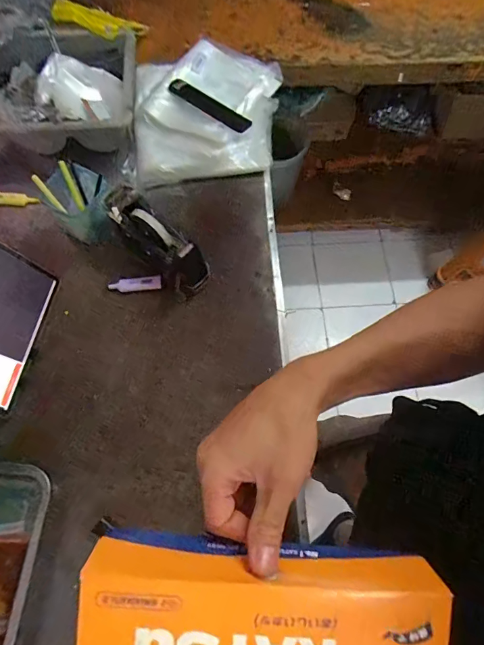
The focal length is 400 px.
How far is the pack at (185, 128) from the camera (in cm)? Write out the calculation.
Edges: (205, 39), (205, 178)
Physical size ≈ 29.7 cm
Apparent size = 178 − 39 = 139 px
Depth = focal length × physical size / apparent size = 400 × 29.7 / 139 = 85.5 cm
